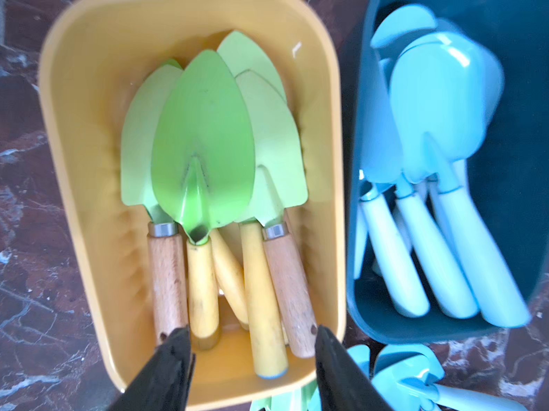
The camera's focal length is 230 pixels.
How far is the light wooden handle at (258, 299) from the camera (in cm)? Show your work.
True size ≈ 2.1 cm
Edges: (247, 301), (275, 298)
Size in pixels = √((275 − 247)² + (301 − 298)²) = 28 px
Depth = focal length × true size / size in pixels = 230 × 2.1 / 28 = 17.2 cm
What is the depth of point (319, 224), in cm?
17.6
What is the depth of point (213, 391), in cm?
17.2
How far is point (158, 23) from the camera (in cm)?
14.5
